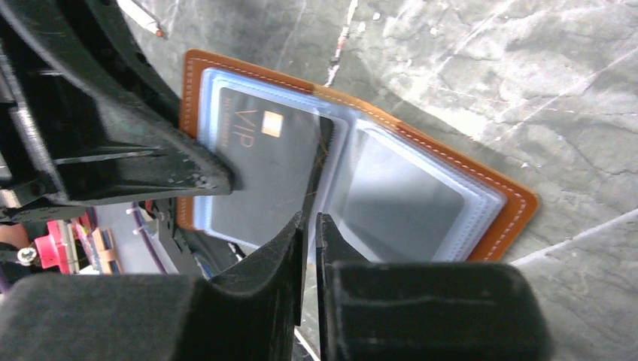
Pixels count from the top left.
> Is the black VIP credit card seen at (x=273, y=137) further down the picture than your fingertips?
nope
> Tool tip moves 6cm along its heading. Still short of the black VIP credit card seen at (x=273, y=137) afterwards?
nope
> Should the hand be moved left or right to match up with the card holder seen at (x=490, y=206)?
right
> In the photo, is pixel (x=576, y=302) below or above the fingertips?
below
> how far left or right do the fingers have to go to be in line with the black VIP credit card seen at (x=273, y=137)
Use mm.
18mm left
